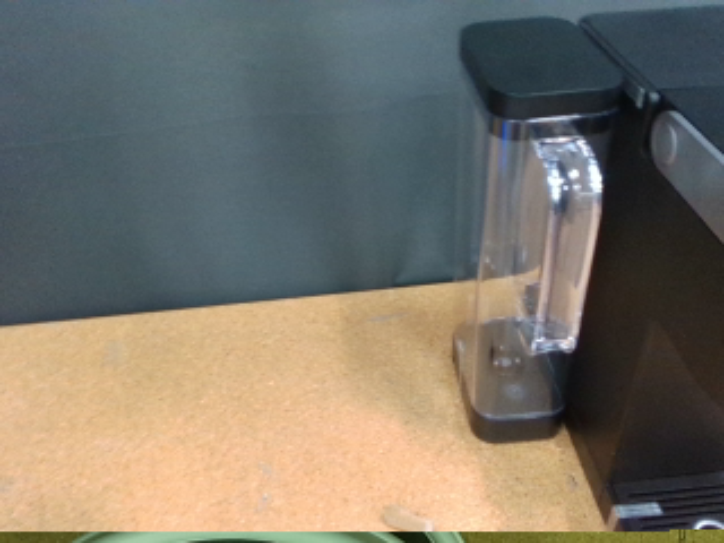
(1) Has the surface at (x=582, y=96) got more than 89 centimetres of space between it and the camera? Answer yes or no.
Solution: no
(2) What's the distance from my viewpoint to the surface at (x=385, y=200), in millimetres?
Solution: 689 millimetres or so.
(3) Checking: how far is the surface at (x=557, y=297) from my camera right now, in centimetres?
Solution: Roughly 42.2 centimetres.
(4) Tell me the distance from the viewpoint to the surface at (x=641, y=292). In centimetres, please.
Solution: Around 41.1 centimetres.
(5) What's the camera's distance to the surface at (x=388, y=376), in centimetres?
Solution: Around 63.2 centimetres.
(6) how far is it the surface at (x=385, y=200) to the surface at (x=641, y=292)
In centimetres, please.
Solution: Best guess: 32.5 centimetres.
